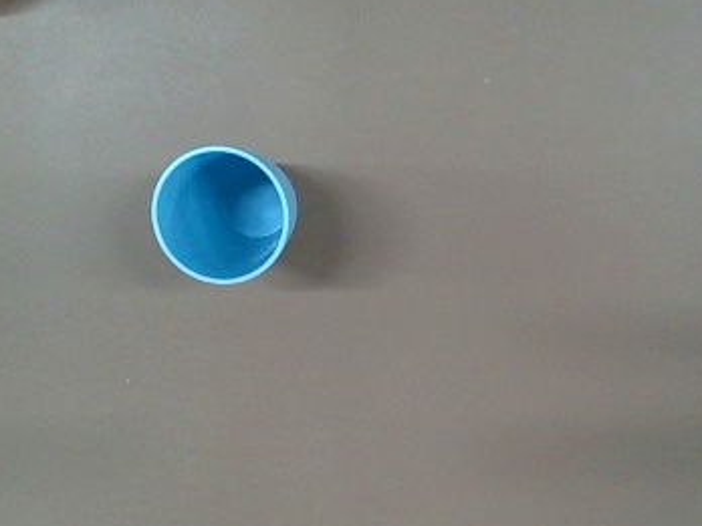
distance from point [63, 190] to point [434, 103]? Answer in m.
Answer: 0.267 meters
What's the camera depth reading for point [612, 418]? Answer in m.
Answer: 0.564 meters
how about point [434, 103], is it farther than 0.3 meters from the camera
Answer yes or no.
Answer: yes
depth of point [146, 381]
Answer in m.
Answer: 0.588 meters
From the camera, how far is point [65, 59]? Answer in m.
Answer: 0.557 meters
So how far away from us is point [339, 196] in this picture? Answer in m.
Answer: 0.556 meters
distance camera point [63, 190]
Answer in m.
Answer: 0.571 meters
